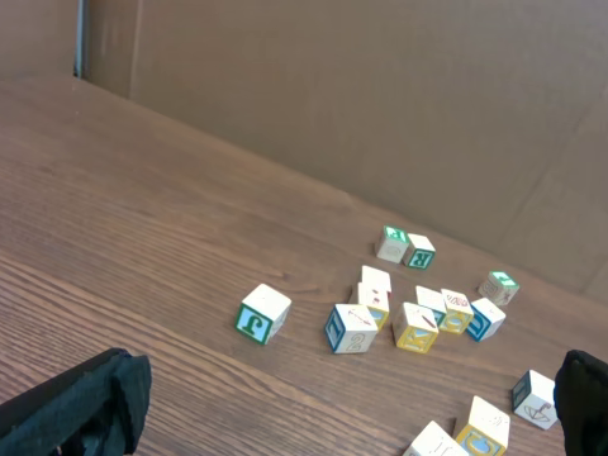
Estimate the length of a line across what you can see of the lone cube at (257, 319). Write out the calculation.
Real size: about 3.9 cm
Edge pixels: (248, 336), (274, 291)
Size in the image = sqrt((274 - 248)^2 + (336 - 291)^2) = 52 px
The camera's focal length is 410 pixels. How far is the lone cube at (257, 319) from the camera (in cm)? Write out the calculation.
Distance from the camera = focal length * real size / size in the image = 410 * 3.9 / 52 = 30.8 cm
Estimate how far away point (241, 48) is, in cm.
60.3
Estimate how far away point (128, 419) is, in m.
0.088
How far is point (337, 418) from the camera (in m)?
0.286
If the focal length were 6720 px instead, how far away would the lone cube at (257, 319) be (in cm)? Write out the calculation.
Distance from the camera = focal length * real size / size in the image = 6720 * 3.9 / 52 = 504.0 cm
